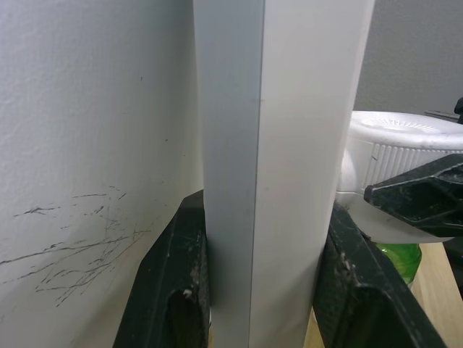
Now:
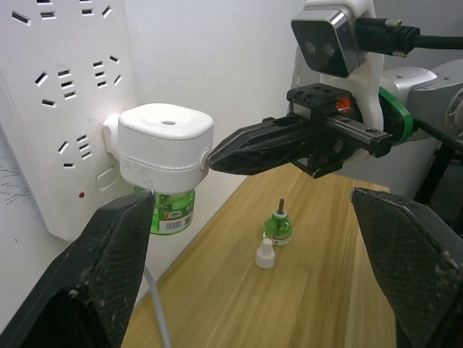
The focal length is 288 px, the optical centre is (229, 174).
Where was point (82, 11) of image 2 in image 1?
out of view
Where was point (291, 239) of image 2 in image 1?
hidden
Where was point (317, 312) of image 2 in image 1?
out of view
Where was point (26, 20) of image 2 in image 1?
out of view
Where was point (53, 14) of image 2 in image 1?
out of view
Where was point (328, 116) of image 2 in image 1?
out of view
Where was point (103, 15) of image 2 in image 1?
out of view
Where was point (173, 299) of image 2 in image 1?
out of view
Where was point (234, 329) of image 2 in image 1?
out of view
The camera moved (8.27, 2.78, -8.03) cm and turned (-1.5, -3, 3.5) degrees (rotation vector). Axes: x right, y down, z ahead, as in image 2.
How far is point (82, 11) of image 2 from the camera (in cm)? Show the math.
Match in image 1: out of view, so can't triangulate
Depth ~ 15.9 cm
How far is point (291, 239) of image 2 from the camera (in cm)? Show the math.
Match in image 1: hidden, so can't triangulate
Depth ~ 46.1 cm
